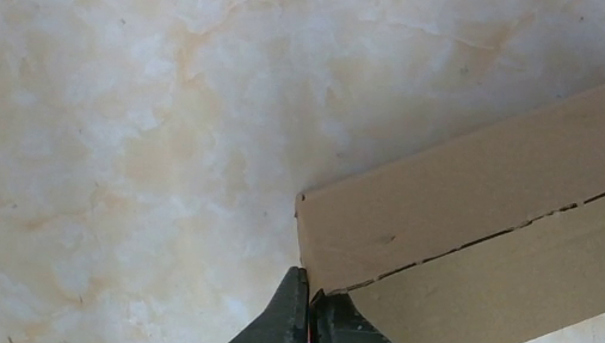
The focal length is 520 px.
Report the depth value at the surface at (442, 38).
Roughly 0.352 m.
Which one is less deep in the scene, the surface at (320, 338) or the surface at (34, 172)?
Pretty sure it's the surface at (320, 338).
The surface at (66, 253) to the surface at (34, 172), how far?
Straight line: 0.059 m.
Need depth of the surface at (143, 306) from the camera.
About 0.343 m.
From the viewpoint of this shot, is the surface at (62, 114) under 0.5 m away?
Yep
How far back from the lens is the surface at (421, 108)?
0.349 m from the camera.
